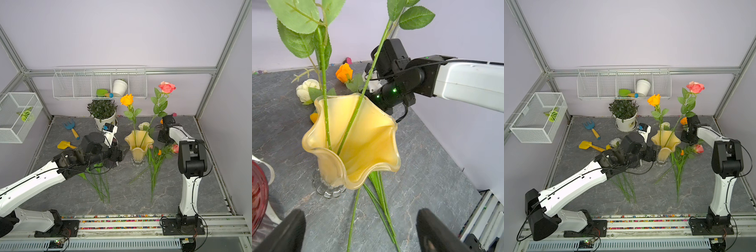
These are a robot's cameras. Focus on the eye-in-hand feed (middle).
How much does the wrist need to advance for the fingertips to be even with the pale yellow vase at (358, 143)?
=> For the fingertips to be even with the pale yellow vase at (358, 143), the arm must advance 7.2 inches.
